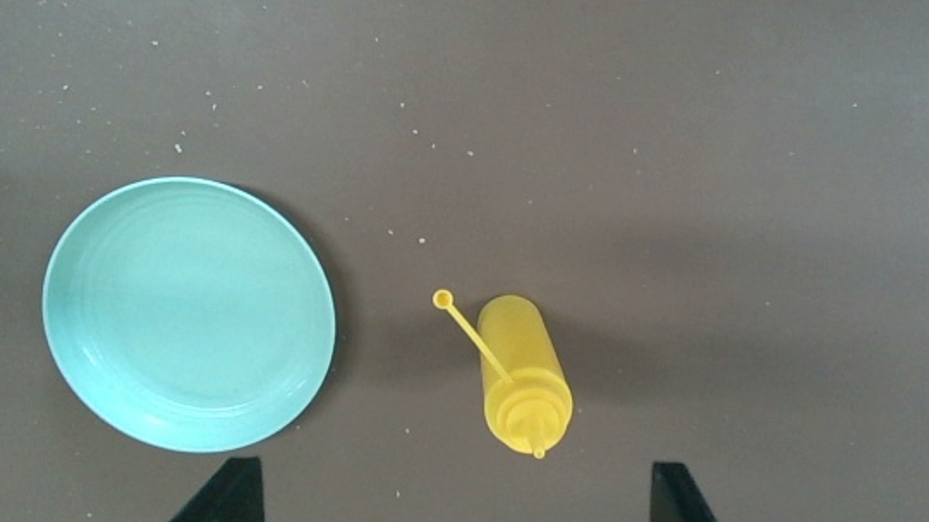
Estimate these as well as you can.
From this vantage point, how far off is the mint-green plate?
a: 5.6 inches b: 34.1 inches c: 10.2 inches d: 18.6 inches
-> d
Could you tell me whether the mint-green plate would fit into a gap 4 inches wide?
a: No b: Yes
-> a
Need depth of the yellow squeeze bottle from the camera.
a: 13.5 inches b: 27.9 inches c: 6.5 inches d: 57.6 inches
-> a
